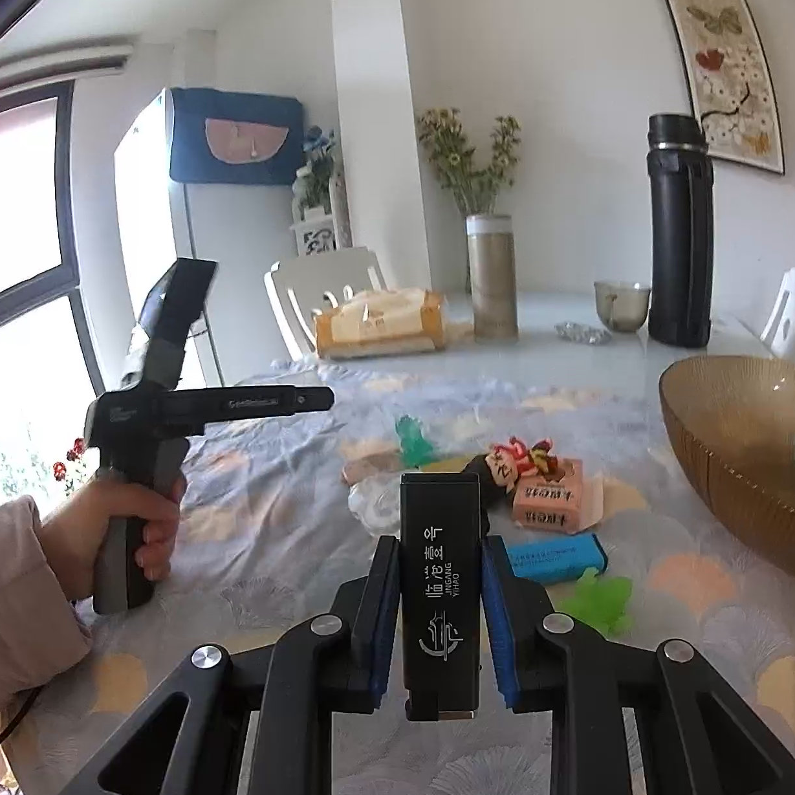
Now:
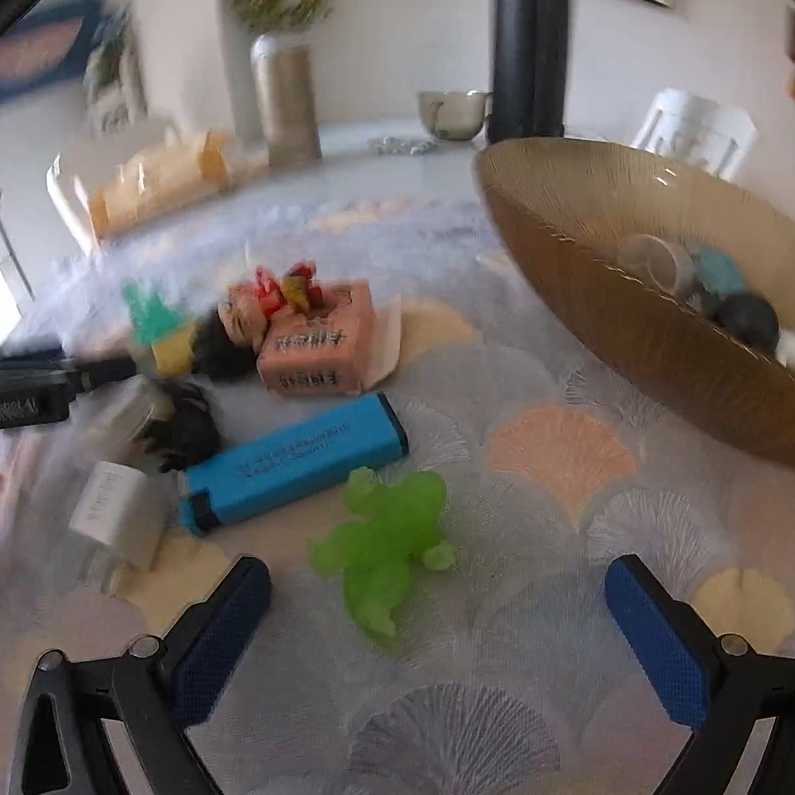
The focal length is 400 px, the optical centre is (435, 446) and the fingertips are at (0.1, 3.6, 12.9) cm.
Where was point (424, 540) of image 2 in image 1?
[618, 611]
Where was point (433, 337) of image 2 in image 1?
[621, 503]
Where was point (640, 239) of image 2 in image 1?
[760, 436]
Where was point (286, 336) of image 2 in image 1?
[533, 488]
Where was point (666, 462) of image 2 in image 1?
[757, 593]
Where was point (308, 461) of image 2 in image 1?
[553, 564]
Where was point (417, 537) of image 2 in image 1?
[614, 609]
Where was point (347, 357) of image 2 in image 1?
[574, 508]
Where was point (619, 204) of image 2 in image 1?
[749, 408]
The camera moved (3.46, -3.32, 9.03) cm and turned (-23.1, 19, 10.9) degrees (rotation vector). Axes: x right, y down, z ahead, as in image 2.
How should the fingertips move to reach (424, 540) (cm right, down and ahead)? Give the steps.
Match in image 1: (618, 611)
Lens distortion: too large to triangulate
Depth by eye ≈ 11.2 cm
Right of the camera = (x − centre x) × depth ÷ focal length = (424 − 435) × 11.2 ÷ 400 = -0.3 cm
Down from the camera = (y − centre y) × depth ÷ focal length = (540 − 446) × 11.2 ÷ 400 = 2.6 cm
From the fingertips = (right, down, depth) − fingertips = (-0.3, 2.6, 11.2) − (0.1, 3.6, 12.9) = (-0.4, -1.0, -1.7) cm
Would the fingertips close on that exact spot? maybe
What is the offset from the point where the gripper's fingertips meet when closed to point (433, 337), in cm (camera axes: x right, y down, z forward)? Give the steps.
Match in image 1: (621, 503)
Lens distortion: too large to triangulate
Depth by eye ≈ 17.6 cm
Right of the camera = (x − centre x) × depth ÷ focal length = (433 − 435) × 17.6 ÷ 400 = -0.1 cm
Down from the camera = (y − centre y) × depth ÷ focal length = (337 − 446) × 17.6 ÷ 400 = -4.8 cm
From the fingertips = (right, down, depth) − fingertips = (-0.1, -4.8, 17.6) − (0.1, 3.6, 12.9) = (-0.2, -8.4, 4.7) cm
Would the fingertips close on that exact spot? no
